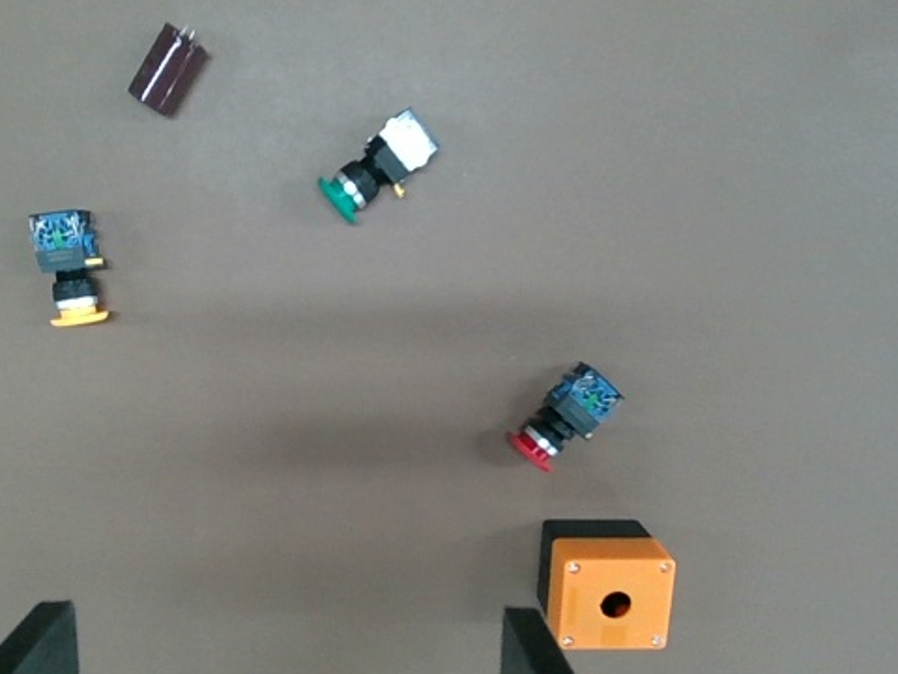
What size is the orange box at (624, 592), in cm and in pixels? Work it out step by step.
Actual span ≈ 8.5 cm
Edge pixels: (547, 592), (672, 592)
Span in pixels = 672 - 547 = 125 px
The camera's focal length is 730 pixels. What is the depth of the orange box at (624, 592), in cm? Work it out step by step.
Distance = focal length × actual span / span in pixels = 730 × 8.5 / 125 = 49.6 cm
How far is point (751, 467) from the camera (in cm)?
54.6
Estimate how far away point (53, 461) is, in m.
0.55
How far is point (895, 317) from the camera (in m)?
0.52
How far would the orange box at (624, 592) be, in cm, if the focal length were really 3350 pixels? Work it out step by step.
Distance = focal length × actual span / span in pixels = 3350 × 8.5 / 125 = 227.8 cm
